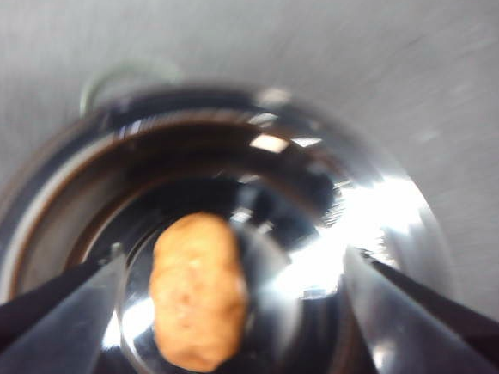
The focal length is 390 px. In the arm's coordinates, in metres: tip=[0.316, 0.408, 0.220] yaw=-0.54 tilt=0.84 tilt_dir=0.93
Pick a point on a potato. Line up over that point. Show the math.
Potato: at (197, 291)
Spot straight below the gripper: (215, 301)
Offset right in the image ≈ -0.010 m
Offset up in the image ≈ 0.005 m
Image right, in the arm's axes = (cos(yaw), sin(yaw)) = (cos(-0.54), sin(-0.54)) = (0.858, -0.514)
Image up, in the arm's axes = (-sin(yaw), cos(yaw)) = (0.514, 0.858)
Move = offset right · image right + offset up · image up = -0.010 · (0.858, -0.514) + 0.005 · (0.514, 0.858) = (-0.006, 0.009) m
Goal = tip + move = (0.316, 0.408) + (-0.006, 0.009) = (0.310, 0.417) m
Length of the move = √((-0.006)² + 0.009²) = 0.011 m
Lined up before moving (within 0.02 m)? 0.011 < 0.02, so yes
